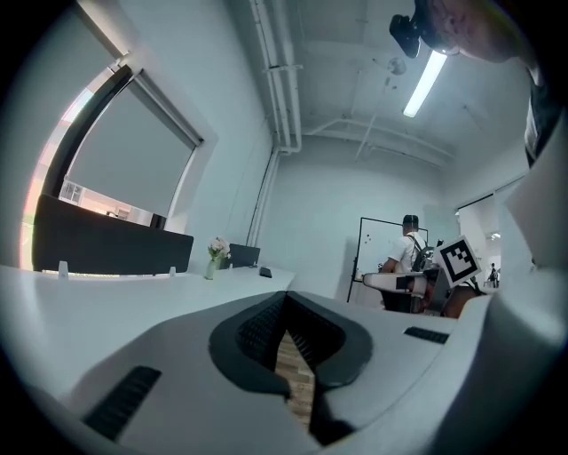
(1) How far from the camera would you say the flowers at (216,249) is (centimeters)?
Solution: 77 cm
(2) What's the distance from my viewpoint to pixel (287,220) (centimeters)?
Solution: 213 cm
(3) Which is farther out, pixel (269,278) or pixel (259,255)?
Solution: Pixel (259,255)
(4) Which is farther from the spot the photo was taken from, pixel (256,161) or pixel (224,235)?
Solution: Pixel (256,161)
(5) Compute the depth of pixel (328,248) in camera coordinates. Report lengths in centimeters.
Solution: 201 cm
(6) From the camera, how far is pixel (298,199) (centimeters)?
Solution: 217 cm
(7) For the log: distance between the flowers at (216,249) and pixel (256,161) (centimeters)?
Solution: 128 cm
